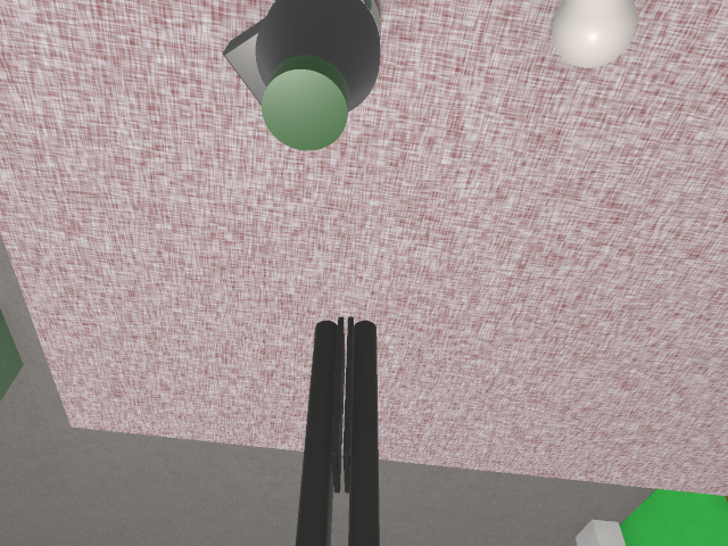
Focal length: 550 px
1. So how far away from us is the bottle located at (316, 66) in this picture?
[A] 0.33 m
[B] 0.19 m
[B] 0.19 m
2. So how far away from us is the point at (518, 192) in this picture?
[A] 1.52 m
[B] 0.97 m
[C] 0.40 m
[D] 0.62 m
[C] 0.40 m
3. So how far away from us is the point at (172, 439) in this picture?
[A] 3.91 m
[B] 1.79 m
[B] 1.79 m
